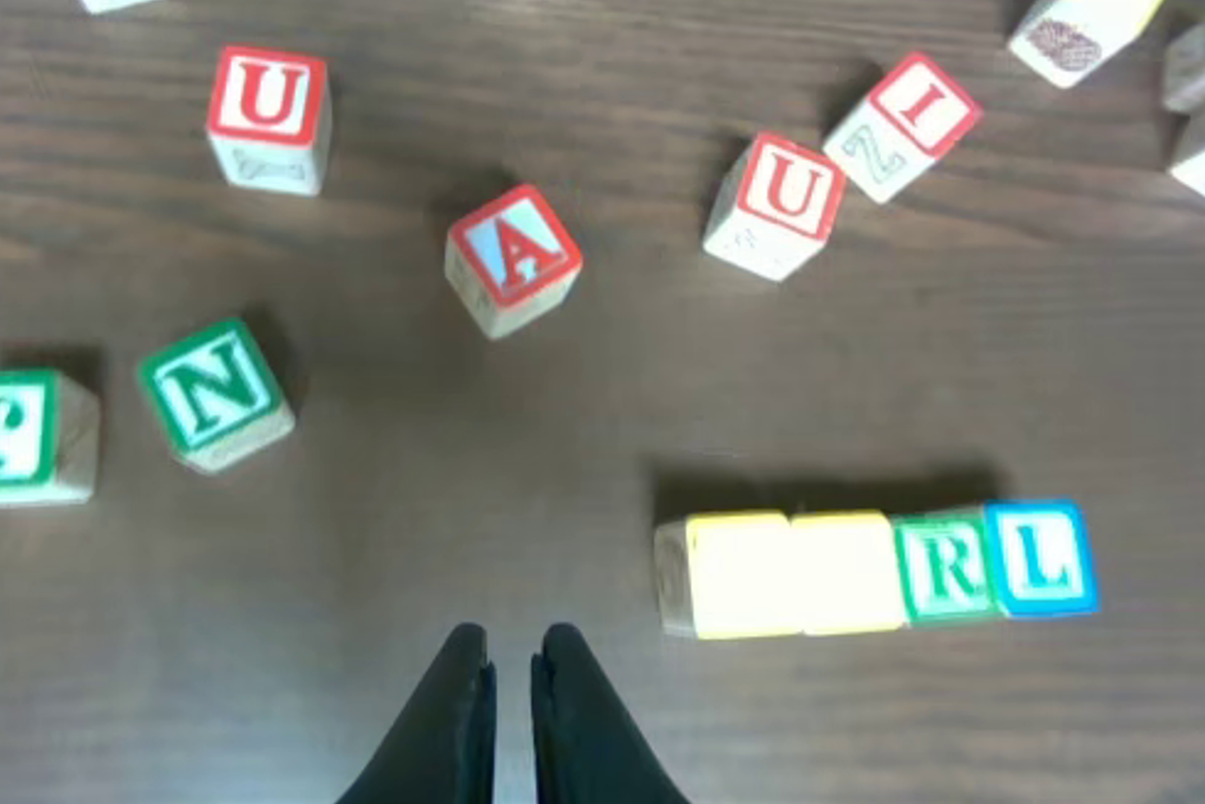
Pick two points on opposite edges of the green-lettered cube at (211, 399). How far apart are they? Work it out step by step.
Real span ≈ 2.9 cm
Opposite edges: (162, 424), (268, 371)
Span in the image = √((268 − 162)² + (424 − 371)²) = 119 px
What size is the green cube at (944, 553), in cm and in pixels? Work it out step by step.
Real span ≈ 2.9 cm
Opposite edges: (938, 515), (956, 619)
Span in the image = √((956 − 938)² + (619 − 515)²) = 106 px
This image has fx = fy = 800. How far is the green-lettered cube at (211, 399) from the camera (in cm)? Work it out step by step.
Distance = focal length × real span / span in the image = 800 × 2.9 / 119 = 19.5 cm
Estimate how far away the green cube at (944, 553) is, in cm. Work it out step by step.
Distance = focal length × real span / span in the image = 800 × 2.9 / 106 = 21.9 cm
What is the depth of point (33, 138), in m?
0.248
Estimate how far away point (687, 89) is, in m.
0.283
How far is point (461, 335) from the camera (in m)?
0.251
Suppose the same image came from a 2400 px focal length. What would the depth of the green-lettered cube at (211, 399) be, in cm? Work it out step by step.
Distance = focal length × real span / span in the image = 2400 × 2.9 / 119 = 58.5 cm
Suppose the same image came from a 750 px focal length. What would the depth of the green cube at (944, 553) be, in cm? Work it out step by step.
Distance = focal length × real span / span in the image = 750 × 2.9 / 106 = 20.5 cm
